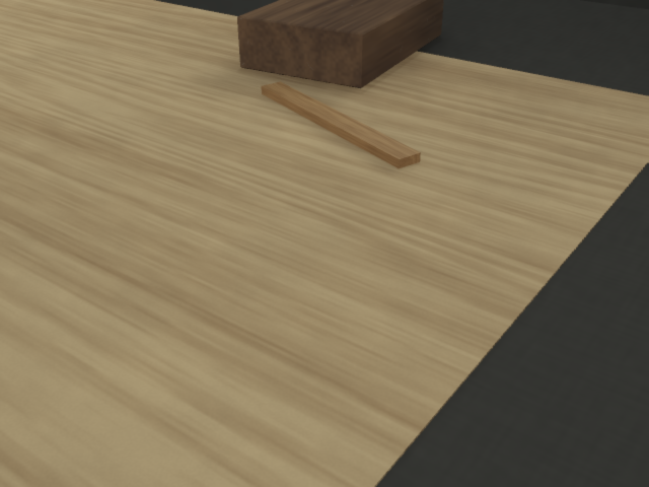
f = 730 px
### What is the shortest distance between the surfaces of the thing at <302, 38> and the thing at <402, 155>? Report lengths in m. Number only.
0.02

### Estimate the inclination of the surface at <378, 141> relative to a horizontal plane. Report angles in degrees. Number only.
1

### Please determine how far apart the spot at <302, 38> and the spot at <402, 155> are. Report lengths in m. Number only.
0.13

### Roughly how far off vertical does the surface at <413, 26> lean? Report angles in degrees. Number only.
0

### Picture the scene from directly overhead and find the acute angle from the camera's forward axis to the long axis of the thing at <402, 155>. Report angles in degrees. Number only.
34

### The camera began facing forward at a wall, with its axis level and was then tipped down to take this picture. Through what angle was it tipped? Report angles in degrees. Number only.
31

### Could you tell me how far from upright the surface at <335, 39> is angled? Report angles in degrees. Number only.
0

